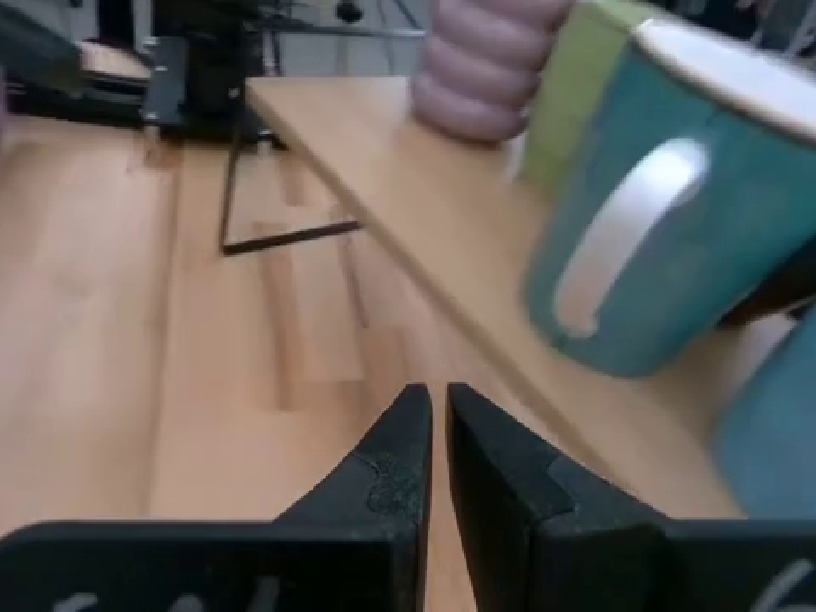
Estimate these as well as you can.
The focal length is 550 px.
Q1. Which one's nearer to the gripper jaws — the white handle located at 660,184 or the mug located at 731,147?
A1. The white handle

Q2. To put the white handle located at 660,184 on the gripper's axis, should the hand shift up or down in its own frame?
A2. Up

